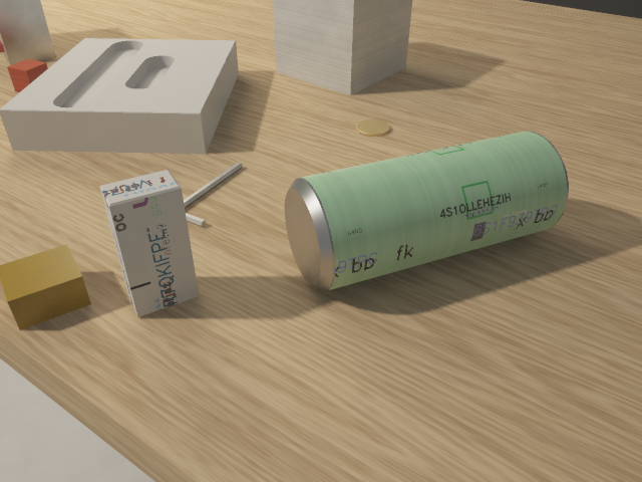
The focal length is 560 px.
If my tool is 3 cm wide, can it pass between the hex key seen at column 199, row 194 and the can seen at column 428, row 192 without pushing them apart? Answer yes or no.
yes
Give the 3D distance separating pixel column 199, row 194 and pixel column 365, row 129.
approx. 14 cm
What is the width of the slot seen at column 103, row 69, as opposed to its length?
approx. 3 cm
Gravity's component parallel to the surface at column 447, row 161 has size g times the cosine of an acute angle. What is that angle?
approx. 82°
